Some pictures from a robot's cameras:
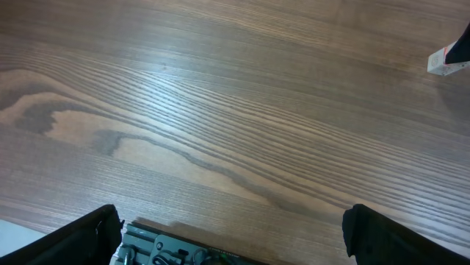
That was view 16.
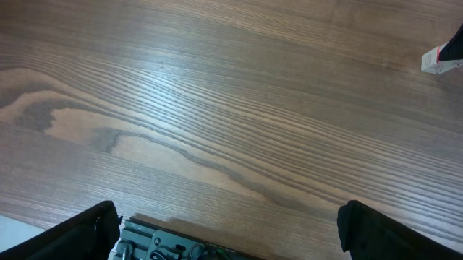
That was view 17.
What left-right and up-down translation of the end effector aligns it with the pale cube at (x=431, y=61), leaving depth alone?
About 311 millimetres to the right and 10 millimetres up.
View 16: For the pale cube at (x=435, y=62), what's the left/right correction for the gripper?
It comes to 311 millimetres to the right.
